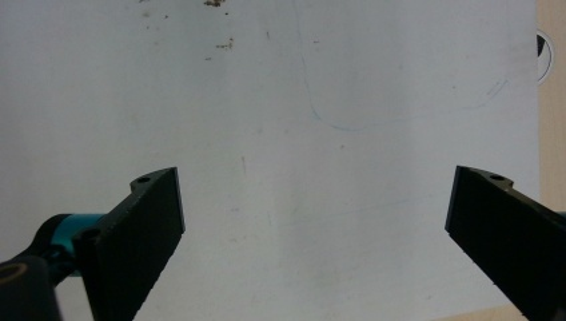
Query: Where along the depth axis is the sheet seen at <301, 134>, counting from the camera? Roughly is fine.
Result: 24 cm.
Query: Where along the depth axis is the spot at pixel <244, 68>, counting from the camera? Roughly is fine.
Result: 23 cm.
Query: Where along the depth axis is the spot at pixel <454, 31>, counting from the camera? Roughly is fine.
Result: 24 cm.
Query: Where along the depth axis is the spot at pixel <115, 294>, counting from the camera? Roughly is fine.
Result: 6 cm.
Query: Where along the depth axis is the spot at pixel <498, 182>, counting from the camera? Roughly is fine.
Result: 8 cm.
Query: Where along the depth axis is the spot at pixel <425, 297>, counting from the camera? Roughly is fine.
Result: 27 cm.
